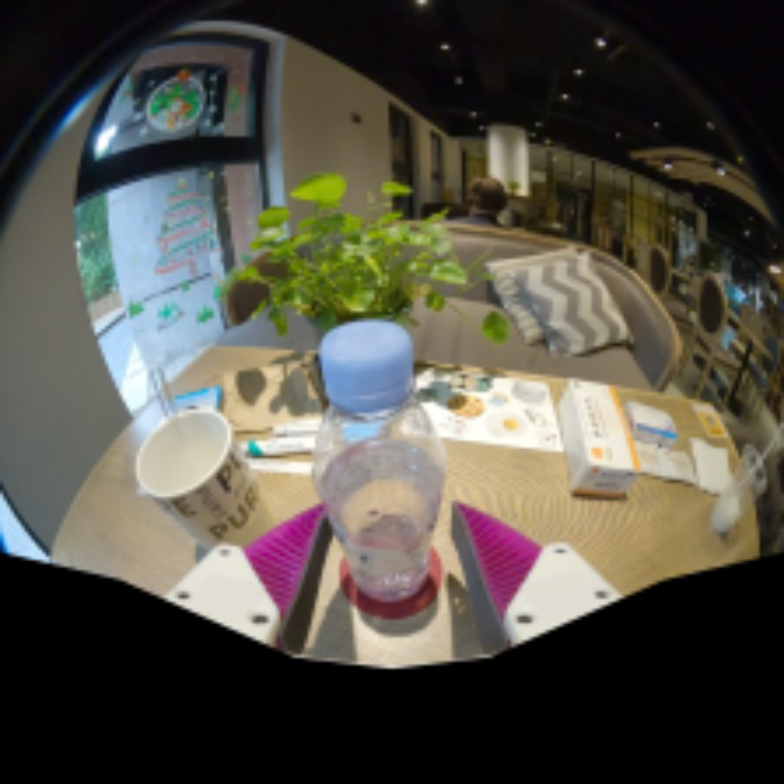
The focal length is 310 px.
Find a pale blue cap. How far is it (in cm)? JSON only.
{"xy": [365, 365], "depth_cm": 8.9}
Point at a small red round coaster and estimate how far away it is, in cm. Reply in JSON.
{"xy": [390, 610], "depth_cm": 20.1}
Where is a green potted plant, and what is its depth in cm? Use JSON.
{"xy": [341, 267], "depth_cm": 33.4}
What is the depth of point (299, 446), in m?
0.354
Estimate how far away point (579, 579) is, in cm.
6.9
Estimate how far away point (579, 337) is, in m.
0.938
